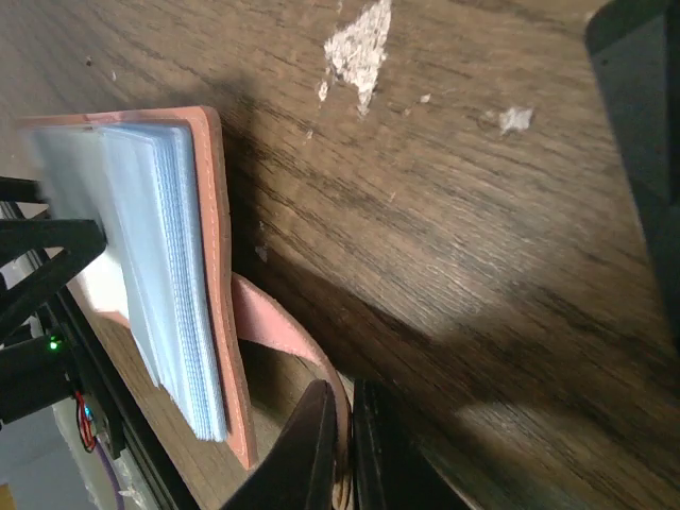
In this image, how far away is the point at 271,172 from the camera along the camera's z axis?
0.328ft

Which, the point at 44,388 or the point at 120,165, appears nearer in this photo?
the point at 120,165

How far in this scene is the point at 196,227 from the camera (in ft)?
0.348

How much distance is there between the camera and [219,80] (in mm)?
105

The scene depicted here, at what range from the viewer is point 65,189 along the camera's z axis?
0.173 meters

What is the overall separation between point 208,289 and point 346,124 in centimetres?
6.0

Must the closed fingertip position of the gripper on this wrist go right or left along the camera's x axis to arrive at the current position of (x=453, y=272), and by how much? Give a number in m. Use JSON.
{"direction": "right", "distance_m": 0.018}

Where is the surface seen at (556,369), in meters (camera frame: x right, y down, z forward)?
(0.033, 0.017, 0.063)

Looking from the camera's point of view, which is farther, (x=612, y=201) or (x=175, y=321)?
(x=175, y=321)

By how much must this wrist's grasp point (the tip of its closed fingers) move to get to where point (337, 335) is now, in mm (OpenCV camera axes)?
(-2, -15, 4)

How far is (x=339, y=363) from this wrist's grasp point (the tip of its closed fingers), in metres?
0.010

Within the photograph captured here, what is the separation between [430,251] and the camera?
0.073m

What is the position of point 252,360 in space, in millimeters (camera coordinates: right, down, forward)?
(-28, 34, 134)

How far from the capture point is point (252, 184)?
107 millimetres

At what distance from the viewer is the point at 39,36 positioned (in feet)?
0.681

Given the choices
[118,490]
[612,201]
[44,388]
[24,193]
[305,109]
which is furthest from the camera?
[118,490]

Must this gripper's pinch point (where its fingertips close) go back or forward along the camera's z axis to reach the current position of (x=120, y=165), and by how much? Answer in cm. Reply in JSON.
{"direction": "forward", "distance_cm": 2.6}

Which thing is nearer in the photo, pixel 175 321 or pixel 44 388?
pixel 175 321

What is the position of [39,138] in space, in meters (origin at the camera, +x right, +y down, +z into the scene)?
(-0.119, -0.046, 0.164)

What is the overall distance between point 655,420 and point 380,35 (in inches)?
2.74

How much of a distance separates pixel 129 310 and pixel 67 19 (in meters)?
0.125

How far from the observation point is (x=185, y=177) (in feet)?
0.334

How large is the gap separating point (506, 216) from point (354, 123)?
0.109 feet

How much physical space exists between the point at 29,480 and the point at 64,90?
145.62 inches

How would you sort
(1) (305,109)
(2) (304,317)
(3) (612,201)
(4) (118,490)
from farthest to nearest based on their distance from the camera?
(4) (118,490) → (2) (304,317) → (1) (305,109) → (3) (612,201)

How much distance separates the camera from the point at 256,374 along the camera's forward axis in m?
0.136
